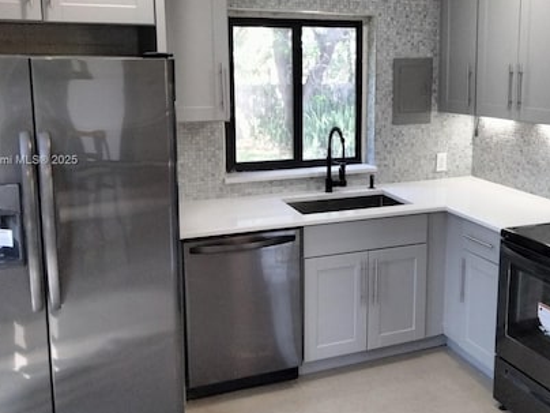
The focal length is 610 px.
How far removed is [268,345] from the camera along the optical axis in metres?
3.18

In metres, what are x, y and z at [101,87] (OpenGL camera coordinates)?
(-0.66, 0.45, -2.38)

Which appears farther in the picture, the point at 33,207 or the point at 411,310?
the point at 411,310

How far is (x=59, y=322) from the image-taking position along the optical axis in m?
2.52

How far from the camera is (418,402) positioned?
10.0ft

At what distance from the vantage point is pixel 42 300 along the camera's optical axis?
8.09ft

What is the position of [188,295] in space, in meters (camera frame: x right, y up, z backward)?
(-0.40, -0.42, -3.00)

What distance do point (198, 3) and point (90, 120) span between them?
97cm

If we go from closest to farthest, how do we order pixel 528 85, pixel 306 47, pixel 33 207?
pixel 33 207
pixel 528 85
pixel 306 47

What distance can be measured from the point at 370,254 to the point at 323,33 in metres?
1.38

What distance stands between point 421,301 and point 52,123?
2128 millimetres

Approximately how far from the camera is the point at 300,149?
373 centimetres

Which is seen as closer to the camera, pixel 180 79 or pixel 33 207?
pixel 33 207

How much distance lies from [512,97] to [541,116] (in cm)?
24

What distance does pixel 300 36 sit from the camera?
11.8ft

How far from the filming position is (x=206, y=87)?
3115 mm

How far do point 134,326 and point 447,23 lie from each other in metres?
2.52

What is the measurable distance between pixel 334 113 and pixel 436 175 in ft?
2.67

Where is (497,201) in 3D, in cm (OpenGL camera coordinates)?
(126, 3, -336)

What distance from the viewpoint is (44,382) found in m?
2.56

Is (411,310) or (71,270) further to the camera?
(411,310)

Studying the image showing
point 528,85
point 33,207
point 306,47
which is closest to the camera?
point 33,207

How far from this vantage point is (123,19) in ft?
8.91
